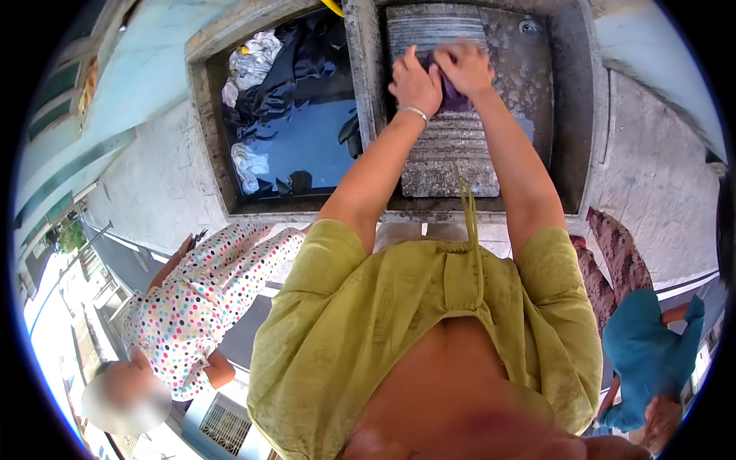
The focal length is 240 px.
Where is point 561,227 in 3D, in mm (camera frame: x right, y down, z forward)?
(235, -5, 228)

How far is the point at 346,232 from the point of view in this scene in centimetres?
27.2

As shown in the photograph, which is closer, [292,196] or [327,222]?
[327,222]

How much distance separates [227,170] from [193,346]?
0.623 m

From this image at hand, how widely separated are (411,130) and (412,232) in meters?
0.422

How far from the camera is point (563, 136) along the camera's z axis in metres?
0.410

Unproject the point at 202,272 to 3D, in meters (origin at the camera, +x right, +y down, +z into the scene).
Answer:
(-0.682, 0.165, 0.736)

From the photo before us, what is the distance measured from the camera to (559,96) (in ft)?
1.242

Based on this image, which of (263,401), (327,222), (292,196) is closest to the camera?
(263,401)

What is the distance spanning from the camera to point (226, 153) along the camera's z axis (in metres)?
0.582

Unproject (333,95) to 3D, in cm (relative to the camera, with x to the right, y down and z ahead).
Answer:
(-9.4, -30.9, 47.0)

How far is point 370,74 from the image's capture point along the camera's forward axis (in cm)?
36.0

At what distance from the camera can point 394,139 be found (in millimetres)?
326

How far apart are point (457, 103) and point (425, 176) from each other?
7.00 inches

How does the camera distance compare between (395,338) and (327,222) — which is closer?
(395,338)

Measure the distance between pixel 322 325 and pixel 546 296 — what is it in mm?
225

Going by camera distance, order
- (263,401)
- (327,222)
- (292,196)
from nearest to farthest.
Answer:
(263,401), (327,222), (292,196)

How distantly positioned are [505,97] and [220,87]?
0.778 metres

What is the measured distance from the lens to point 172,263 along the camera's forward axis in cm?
76.3

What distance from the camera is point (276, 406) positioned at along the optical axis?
133mm

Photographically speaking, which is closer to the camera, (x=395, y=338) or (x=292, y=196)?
(x=395, y=338)

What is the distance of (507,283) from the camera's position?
0.724ft

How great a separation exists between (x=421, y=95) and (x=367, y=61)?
0.404 feet
